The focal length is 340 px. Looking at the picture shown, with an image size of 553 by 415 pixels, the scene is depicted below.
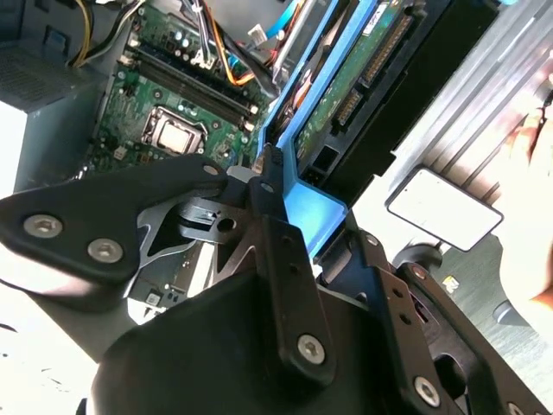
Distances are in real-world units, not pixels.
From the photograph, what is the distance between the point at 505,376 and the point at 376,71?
0.305ft

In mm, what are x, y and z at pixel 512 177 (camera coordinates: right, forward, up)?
(313, 447, 37)

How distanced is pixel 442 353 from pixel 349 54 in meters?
0.11

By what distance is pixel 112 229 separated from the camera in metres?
0.07

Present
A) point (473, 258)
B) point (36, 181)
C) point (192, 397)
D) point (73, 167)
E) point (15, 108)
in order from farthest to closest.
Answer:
point (473, 258) > point (73, 167) > point (36, 181) > point (15, 108) > point (192, 397)

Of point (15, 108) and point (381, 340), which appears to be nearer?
point (381, 340)

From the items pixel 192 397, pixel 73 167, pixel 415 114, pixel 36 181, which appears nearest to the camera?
pixel 192 397

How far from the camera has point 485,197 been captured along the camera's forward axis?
47.7 centimetres

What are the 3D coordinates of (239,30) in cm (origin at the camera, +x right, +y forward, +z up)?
(-4.0, 37.6, 19.3)

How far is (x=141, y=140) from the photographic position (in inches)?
16.48

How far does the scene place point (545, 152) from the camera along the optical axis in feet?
1.30

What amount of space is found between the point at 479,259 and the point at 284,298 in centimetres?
180.6

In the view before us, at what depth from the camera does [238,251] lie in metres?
0.10

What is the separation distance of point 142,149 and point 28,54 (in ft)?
0.48

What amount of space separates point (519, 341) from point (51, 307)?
240.4cm

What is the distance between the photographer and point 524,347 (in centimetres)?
190.7

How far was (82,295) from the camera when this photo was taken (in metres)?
0.06

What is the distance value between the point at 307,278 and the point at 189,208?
44 millimetres

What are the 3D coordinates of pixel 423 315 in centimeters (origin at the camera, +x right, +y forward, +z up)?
(4.6, 10.7, -3.4)

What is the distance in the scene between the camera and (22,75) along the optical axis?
0.31 metres

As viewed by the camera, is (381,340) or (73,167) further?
(73,167)

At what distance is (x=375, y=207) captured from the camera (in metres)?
0.49

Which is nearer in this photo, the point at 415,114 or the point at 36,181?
the point at 415,114
